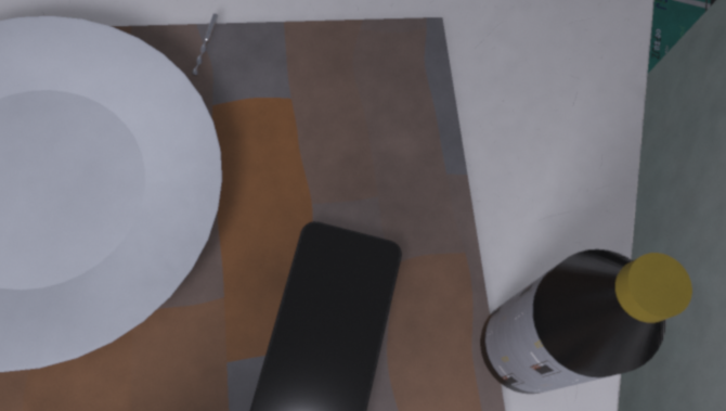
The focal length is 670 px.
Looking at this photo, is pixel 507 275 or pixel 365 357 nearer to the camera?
pixel 365 357

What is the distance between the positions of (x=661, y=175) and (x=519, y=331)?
924 millimetres

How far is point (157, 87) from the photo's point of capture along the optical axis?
0.507 meters

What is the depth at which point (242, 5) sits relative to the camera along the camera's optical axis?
0.557 m

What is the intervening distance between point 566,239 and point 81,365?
1.175 ft

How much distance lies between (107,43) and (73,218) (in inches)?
5.43

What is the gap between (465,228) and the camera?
1.658 feet

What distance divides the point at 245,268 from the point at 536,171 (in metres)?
0.238

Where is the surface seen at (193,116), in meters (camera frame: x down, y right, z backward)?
(-0.066, -0.126, -0.499)

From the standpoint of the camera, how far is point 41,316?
0.445m

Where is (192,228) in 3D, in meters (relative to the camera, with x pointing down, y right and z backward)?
(0.016, -0.120, -0.470)

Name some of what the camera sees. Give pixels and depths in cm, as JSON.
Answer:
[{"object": "plate", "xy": [47, 191], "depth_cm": 48.1}, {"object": "phone", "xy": [325, 343], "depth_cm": 45.8}, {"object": "bottle", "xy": [584, 320], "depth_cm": 33.3}]

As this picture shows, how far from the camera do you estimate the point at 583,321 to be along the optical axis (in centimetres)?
33.3

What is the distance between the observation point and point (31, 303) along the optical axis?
450mm

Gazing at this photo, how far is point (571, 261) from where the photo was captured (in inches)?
14.08

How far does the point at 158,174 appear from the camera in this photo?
49.0 cm
